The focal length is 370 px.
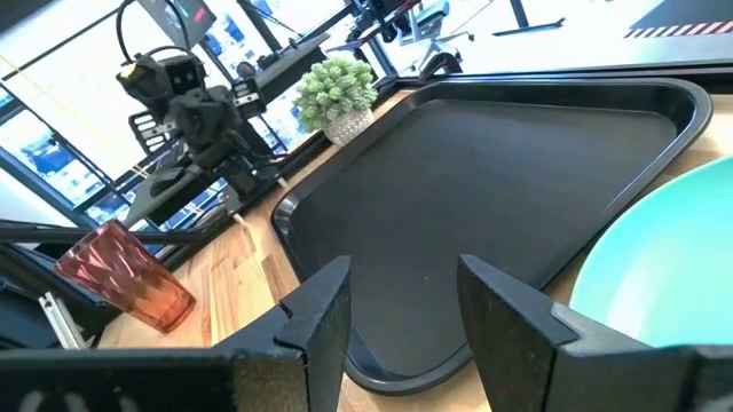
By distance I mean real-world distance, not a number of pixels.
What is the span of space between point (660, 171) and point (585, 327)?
0.25 m

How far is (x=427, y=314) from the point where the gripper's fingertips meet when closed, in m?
0.20

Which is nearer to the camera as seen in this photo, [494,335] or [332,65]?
[494,335]

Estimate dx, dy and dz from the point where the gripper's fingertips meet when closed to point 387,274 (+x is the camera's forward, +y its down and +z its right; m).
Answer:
(0.248, 0.046, 0.003)

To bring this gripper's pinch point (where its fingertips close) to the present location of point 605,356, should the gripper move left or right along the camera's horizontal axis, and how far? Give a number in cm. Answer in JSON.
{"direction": "right", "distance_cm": 2.2}

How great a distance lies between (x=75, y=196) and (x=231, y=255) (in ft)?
11.39

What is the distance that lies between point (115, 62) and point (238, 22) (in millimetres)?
1004

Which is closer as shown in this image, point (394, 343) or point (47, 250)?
point (394, 343)

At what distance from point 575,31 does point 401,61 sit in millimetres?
1485

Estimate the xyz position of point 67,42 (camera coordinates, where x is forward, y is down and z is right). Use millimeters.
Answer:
(2748, -1221, -2291)

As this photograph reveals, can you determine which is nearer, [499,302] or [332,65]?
[499,302]

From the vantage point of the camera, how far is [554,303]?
74 mm

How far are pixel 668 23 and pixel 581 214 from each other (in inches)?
98.67

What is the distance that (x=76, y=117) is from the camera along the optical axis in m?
2.92

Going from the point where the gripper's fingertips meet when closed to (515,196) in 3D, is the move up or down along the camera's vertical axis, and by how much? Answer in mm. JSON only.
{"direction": "up", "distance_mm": 28}

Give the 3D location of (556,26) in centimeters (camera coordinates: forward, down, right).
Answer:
(283.2, -137.9, 140.1)

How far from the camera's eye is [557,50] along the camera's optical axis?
252.7cm

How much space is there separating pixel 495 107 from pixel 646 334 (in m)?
0.36

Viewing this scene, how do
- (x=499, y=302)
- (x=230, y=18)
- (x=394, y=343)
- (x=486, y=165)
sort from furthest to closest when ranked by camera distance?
(x=230, y=18) → (x=486, y=165) → (x=394, y=343) → (x=499, y=302)

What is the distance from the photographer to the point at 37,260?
1.966 ft

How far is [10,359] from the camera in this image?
3.4 cm

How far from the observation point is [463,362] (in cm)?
22.8

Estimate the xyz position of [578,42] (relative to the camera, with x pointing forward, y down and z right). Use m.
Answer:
(2.429, -1.078, 1.354)

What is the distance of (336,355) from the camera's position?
0.08 meters

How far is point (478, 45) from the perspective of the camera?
3.50 meters

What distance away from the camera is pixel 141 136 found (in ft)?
1.56

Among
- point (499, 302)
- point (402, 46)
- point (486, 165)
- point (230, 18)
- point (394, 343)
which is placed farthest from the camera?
point (402, 46)
